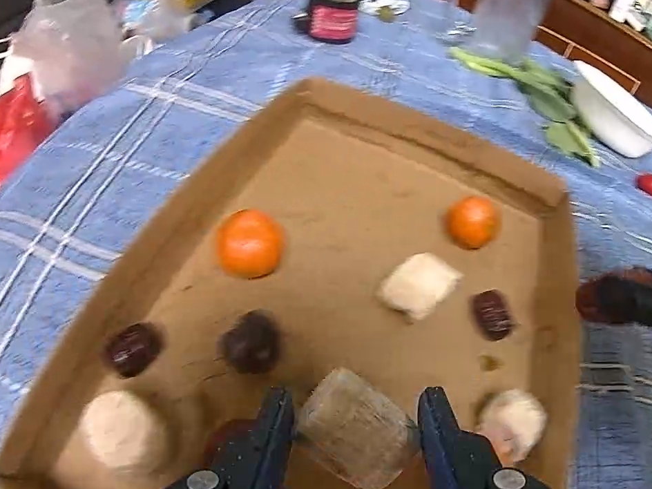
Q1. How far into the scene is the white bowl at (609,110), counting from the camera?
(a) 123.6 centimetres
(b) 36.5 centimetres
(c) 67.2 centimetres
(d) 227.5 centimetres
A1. b

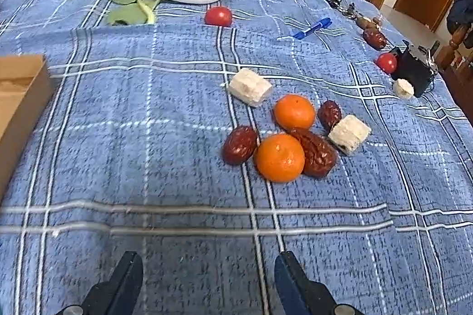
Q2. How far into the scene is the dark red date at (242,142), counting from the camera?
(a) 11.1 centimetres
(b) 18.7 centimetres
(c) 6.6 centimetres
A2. b

